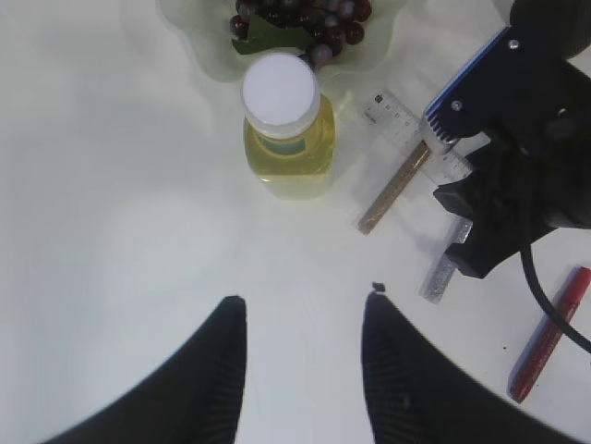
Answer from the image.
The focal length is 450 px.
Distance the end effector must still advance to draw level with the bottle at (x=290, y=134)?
136 millimetres forward.
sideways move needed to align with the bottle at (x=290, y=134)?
About 6 millimetres to the left, I think.
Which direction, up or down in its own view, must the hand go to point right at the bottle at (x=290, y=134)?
The gripper should go up.
